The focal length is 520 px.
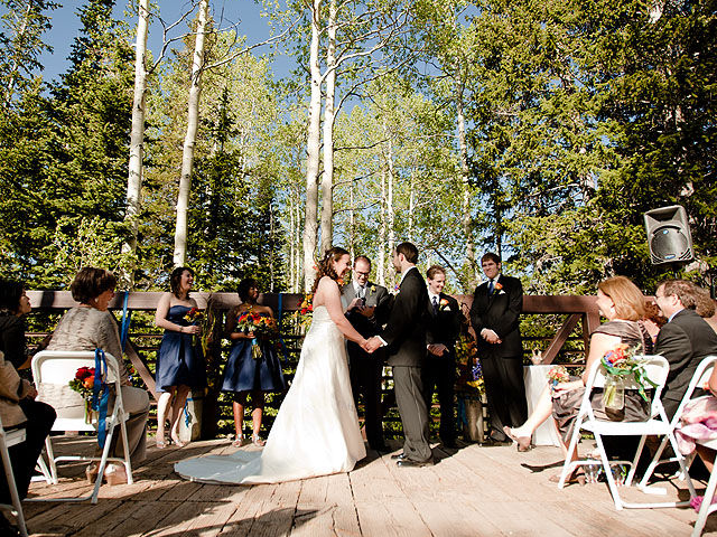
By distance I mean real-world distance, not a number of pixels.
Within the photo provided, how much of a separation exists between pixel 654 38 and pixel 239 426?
1219 centimetres

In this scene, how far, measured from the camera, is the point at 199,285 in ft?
39.3

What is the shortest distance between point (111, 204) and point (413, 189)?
43.2 ft

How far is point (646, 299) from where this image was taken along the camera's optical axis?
3.99m

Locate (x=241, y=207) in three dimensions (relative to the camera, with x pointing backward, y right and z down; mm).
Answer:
(-13735, -3083, -1598)

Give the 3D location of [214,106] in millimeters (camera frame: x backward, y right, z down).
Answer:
(-17941, -4941, -5539)

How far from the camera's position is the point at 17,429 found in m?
2.35

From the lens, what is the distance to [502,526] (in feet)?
8.22

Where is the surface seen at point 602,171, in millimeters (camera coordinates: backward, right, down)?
(-11911, 5497, -2181)

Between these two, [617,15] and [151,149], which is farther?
[151,149]

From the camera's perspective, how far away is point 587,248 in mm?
11811

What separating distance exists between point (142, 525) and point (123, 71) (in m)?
14.0

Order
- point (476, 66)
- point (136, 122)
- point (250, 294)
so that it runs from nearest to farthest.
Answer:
point (250, 294) < point (136, 122) < point (476, 66)

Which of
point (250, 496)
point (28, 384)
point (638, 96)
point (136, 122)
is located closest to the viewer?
point (28, 384)

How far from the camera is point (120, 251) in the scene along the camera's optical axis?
9.93m

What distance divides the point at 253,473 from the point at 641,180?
10784mm

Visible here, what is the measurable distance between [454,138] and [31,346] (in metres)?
14.0

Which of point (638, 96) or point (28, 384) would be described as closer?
point (28, 384)

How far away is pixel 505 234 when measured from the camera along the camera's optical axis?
1434 centimetres

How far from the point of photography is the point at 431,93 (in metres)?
15.6

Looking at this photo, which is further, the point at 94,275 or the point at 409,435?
the point at 409,435

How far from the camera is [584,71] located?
43.5 feet

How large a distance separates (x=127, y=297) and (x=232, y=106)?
16615 millimetres
